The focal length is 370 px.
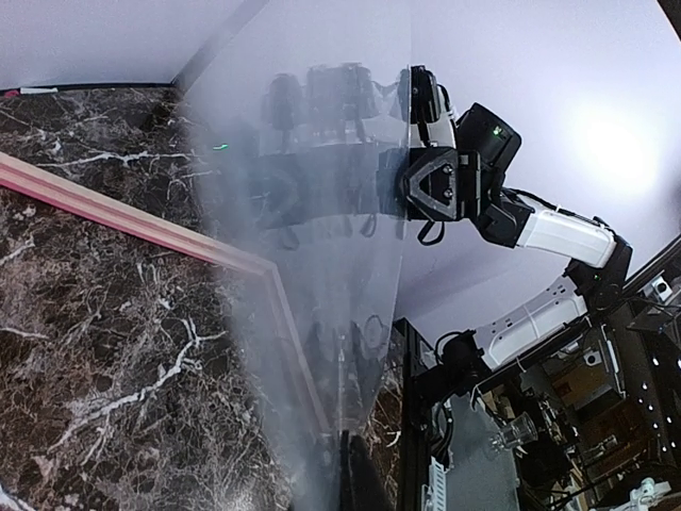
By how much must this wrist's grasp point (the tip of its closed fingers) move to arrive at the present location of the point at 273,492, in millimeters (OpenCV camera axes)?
(-56, 166, 197)

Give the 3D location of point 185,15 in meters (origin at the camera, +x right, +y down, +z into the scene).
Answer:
(-0.251, -0.414, 0.498)

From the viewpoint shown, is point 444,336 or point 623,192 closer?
point 623,192

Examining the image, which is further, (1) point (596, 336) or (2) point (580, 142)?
(1) point (596, 336)

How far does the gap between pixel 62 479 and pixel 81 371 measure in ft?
0.286

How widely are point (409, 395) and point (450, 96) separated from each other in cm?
55.8

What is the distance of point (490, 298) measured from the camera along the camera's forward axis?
2.527 ft

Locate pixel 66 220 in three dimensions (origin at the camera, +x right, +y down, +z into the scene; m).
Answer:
(-0.255, -0.035, 0.287)

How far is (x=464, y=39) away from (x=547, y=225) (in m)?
0.412

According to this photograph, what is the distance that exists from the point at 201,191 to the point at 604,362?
3.348 feet

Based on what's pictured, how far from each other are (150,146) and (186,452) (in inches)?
16.06

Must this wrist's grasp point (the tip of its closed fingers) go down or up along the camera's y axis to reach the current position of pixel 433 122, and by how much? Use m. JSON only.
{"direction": "up", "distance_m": 0.176}

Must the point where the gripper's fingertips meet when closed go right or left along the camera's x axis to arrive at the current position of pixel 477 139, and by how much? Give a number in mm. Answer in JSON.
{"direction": "right", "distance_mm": 155}

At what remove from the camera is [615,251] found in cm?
41.6

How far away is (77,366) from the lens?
8.83 inches

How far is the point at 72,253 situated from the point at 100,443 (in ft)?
0.560

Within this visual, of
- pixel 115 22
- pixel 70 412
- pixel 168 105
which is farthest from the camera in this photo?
pixel 168 105

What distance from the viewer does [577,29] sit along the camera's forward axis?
509 millimetres

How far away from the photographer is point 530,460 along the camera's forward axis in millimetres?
2928

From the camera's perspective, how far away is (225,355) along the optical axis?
0.359 m

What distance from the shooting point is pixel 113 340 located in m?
0.265

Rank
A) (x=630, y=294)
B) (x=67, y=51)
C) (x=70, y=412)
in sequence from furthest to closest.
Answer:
1. (x=630, y=294)
2. (x=67, y=51)
3. (x=70, y=412)

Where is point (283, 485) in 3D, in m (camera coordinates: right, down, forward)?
(-0.046, 0.221, 0.303)

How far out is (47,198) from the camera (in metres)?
0.274

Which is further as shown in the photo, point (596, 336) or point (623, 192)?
point (596, 336)

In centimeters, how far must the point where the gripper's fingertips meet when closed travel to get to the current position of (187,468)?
22.5

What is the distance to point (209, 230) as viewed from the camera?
0.467 metres
